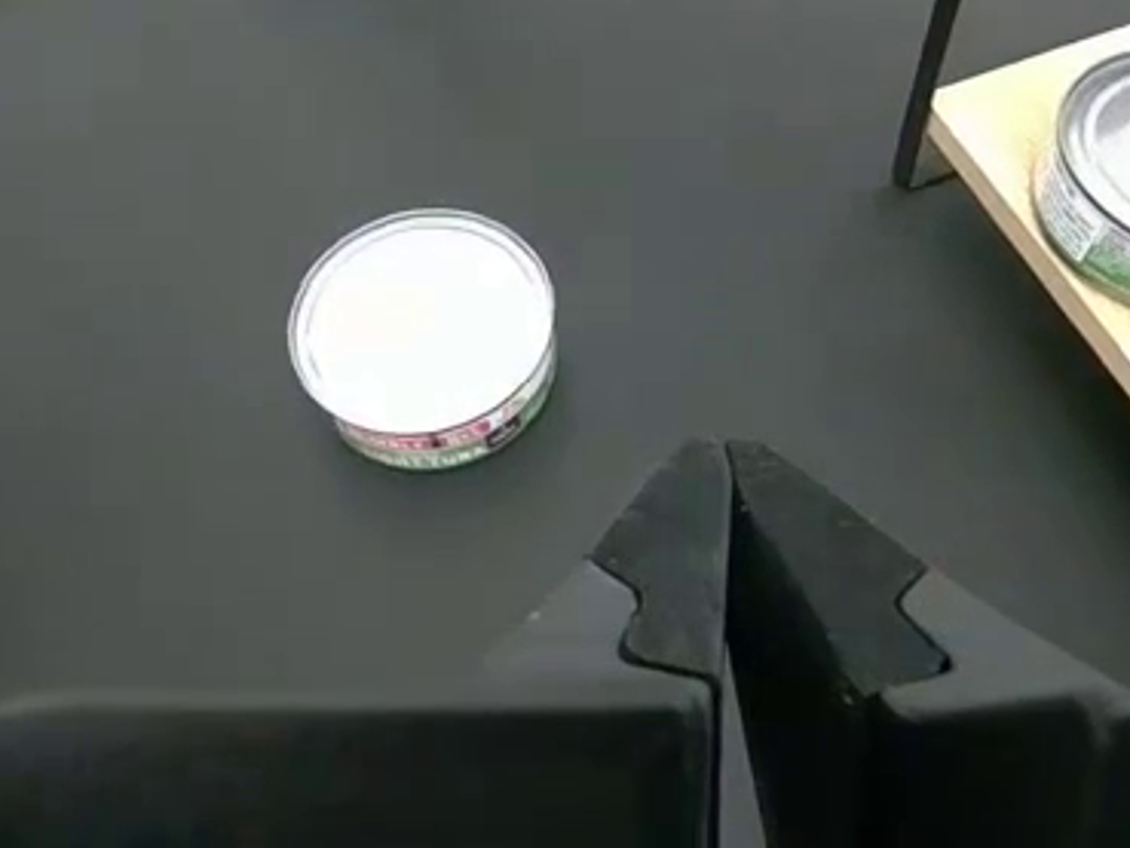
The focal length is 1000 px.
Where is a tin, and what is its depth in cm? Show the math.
Position in the image: (424, 310)
Opposite edges: (293, 346), (553, 333)
Size in pixels = sqrt((553 - 293)**2 + (346 - 333)**2) = 260 px
Physical size ~ 8.4 cm
Distance from the camera = focal length * physical size / size in pixels = 1000 * 8.4 / 260 = 32.3 cm
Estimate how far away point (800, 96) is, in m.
0.423
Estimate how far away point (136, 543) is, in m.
0.317
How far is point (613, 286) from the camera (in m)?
0.372
